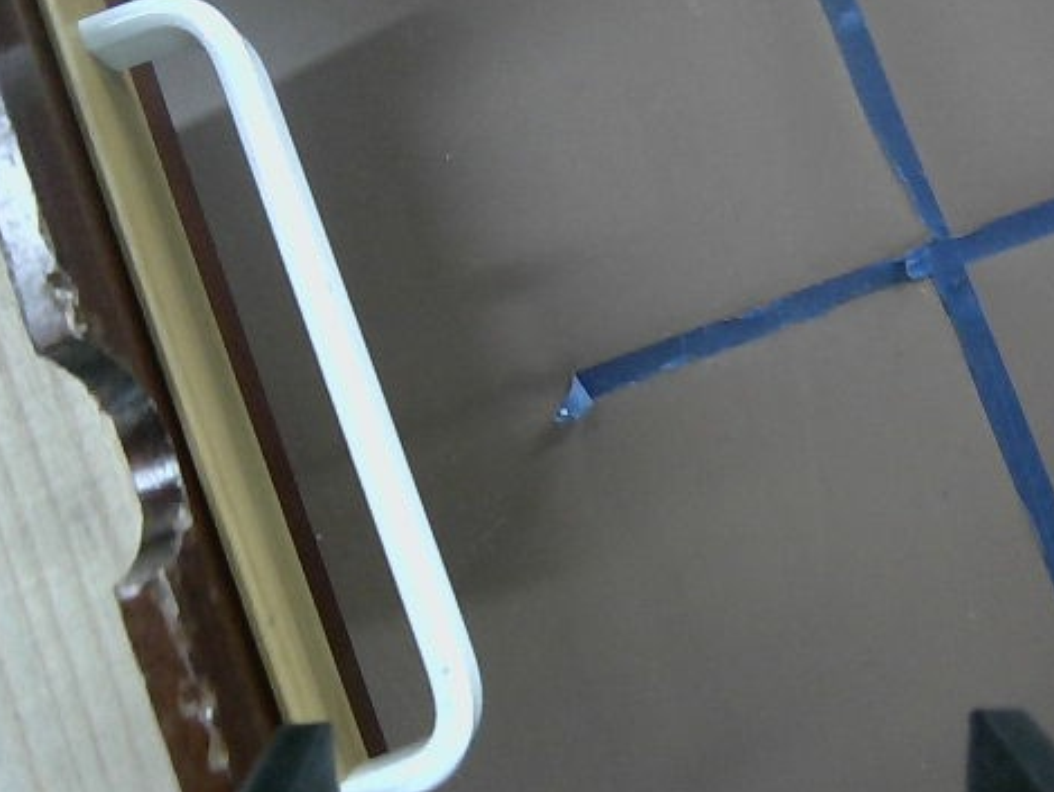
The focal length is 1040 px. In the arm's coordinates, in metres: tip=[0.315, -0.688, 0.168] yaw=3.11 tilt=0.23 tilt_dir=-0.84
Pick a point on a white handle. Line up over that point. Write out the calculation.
White handle: at (142, 30)
Spot straight below the gripper: (695, 589)
Error right in the image ≈ -0.099 m
Error up in the image ≈ 0.130 m
Image right, in the arm's axes = (cos(yaw), sin(yaw)) = (cos(3.11), sin(3.11)) = (-1.000, 0.032)
Image up, in the arm's axes = (-sin(yaw), cos(yaw)) = (-0.032, -1.000)
Move = error right × image right + error up × image up = -0.099 × (-1.000, 0.032) + 0.130 × (-0.032, -1.000) = (0.095, -0.133) m
Goal = tip + move = (0.315, -0.688) + (0.095, -0.133) = (0.410, -0.821) m
Length of the move = √(0.095² + (-0.133)²) = 0.163 m
Lined up already (within 0.02 m)? 0.163 ≥ 0.02, so no
